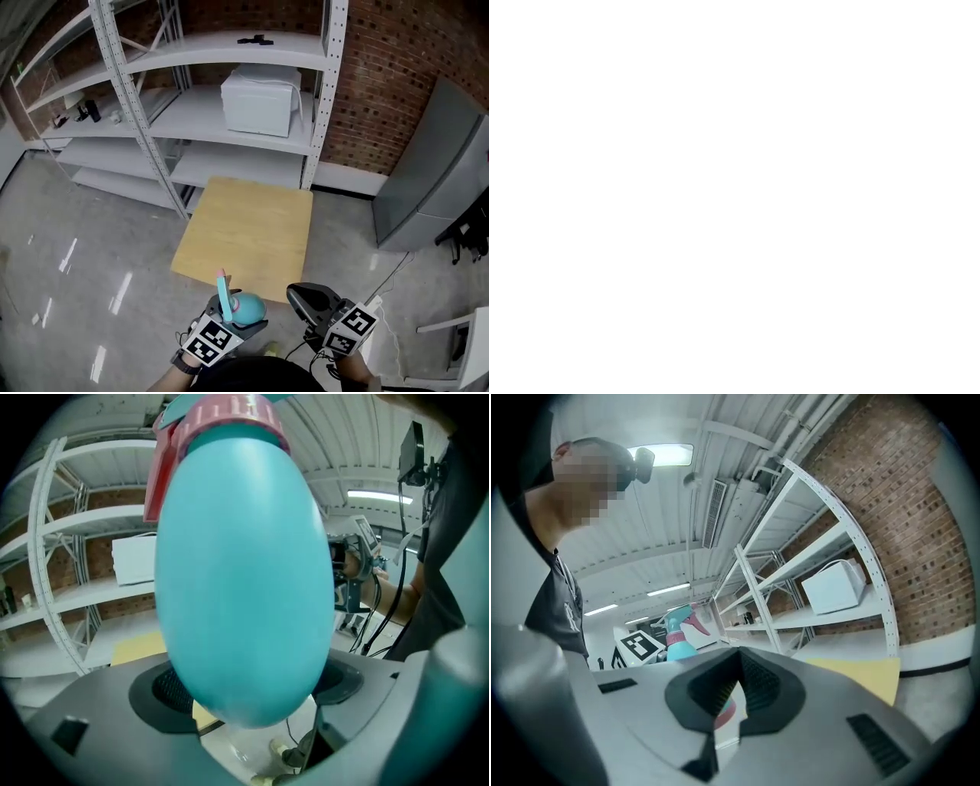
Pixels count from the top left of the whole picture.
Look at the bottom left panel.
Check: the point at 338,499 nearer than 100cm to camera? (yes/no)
no
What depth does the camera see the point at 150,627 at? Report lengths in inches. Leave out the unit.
31
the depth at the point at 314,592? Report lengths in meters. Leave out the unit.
0.05
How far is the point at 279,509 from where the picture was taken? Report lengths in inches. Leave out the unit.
2
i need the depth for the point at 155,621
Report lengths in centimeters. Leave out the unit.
88
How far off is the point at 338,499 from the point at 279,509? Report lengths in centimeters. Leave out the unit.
393
